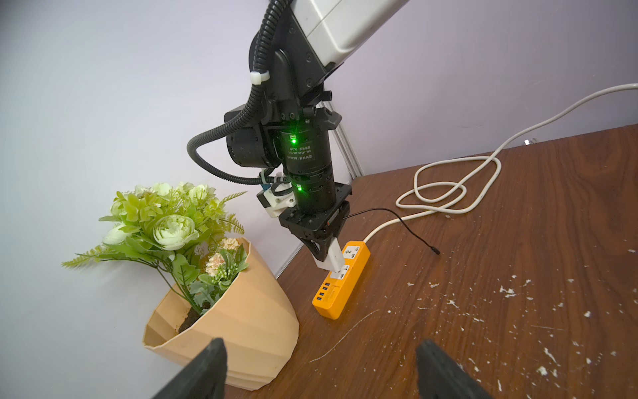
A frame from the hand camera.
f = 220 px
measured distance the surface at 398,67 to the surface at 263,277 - 0.549 m.
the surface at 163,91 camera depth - 0.451 m.
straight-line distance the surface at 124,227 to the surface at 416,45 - 0.637 m.
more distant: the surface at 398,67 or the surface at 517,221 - The surface at 398,67.
